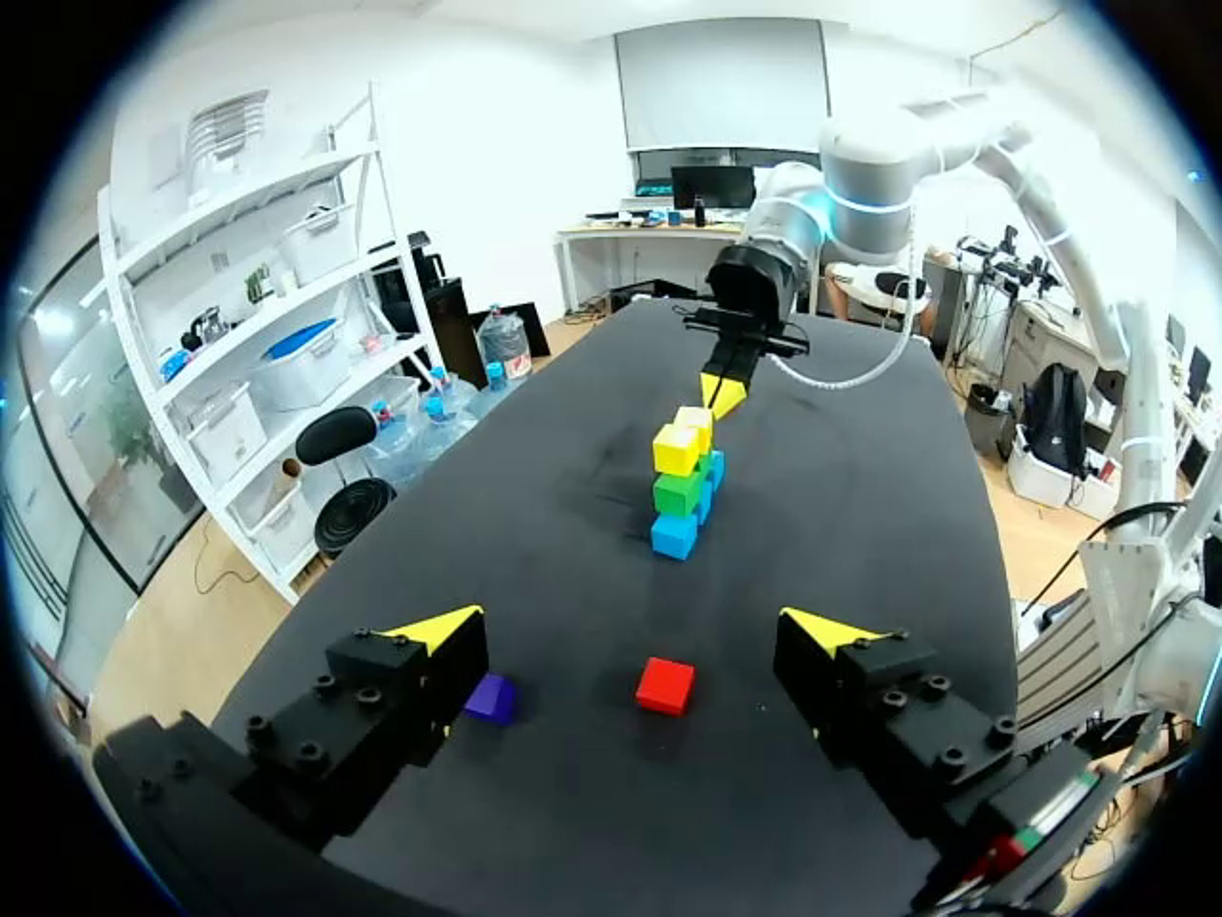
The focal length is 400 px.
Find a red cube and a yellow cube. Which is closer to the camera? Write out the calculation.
Red cube: pixel (663, 688), depth ≈ 22.8 cm
Yellow cube: pixel (676, 444), depth ≈ 32.2 cm
Depths: 22.8 < 32.2
Answer: red cube
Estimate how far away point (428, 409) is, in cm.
121.6
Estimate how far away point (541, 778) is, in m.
0.205
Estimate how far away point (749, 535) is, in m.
0.352
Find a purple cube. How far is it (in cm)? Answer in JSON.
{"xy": [489, 702], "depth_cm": 22.5}
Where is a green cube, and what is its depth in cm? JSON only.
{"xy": [676, 495], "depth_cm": 32.4}
